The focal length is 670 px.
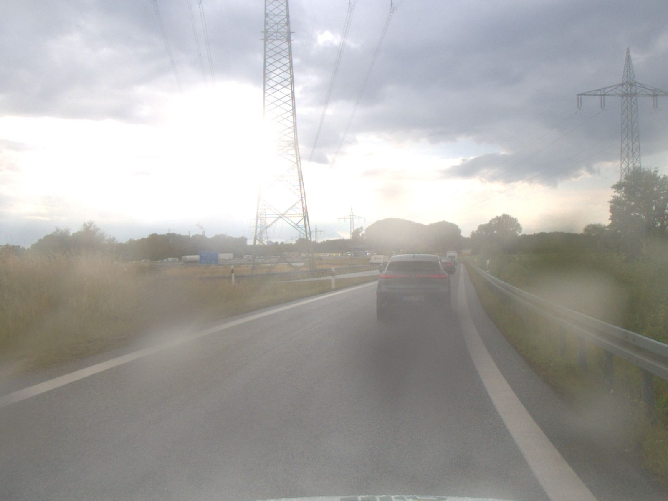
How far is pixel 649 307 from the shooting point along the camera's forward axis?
15.0 m

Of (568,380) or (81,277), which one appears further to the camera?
(81,277)

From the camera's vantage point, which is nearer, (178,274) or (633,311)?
(633,311)

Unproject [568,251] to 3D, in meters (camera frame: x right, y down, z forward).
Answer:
(8.39, 0.04, 23.88)

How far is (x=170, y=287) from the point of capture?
23.3m

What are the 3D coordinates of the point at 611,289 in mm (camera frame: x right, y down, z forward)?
(6639, 886, 15882)

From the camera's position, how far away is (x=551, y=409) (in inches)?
264

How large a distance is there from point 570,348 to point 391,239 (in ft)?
16.1

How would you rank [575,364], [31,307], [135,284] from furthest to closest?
[135,284] → [31,307] → [575,364]

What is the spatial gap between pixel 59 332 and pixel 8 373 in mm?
6236

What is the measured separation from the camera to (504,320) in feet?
47.6

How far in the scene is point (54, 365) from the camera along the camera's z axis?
31.0ft

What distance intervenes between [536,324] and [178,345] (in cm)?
669

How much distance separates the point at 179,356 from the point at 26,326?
631cm

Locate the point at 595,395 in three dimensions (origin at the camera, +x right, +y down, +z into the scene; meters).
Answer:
(2.81, 1.49, 7.17)

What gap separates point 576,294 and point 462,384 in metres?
13.3

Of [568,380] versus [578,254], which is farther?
[578,254]

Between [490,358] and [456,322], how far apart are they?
4.78 metres

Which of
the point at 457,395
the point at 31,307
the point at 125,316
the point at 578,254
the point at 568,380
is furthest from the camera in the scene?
the point at 578,254

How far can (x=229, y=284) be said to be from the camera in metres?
29.3

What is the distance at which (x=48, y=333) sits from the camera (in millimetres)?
14529

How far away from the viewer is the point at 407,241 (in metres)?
14.8

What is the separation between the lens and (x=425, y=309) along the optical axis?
14.6 metres
